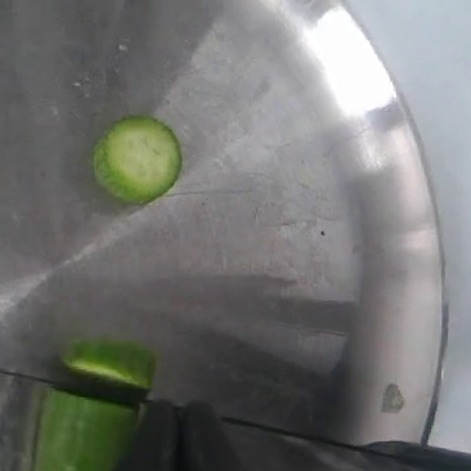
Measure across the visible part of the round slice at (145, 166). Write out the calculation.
Physical span ≈ 2.4 cm
Opposite edges: (108, 129), (168, 190)
Span in pixels = √((168 − 108)² + (190 − 129)²) = 86 px
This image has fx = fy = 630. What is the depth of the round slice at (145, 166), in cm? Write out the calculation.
Distance from the camera = focal length × physical span ÷ span in pixels = 630 × 2.4 ÷ 86 = 17.6 cm
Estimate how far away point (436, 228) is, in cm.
21.8
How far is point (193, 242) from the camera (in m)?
0.19
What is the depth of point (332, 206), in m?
0.21
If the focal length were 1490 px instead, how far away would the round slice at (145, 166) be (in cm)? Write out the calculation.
Distance from the camera = focal length × physical span ÷ span in pixels = 1490 × 2.4 ÷ 86 = 41.6 cm
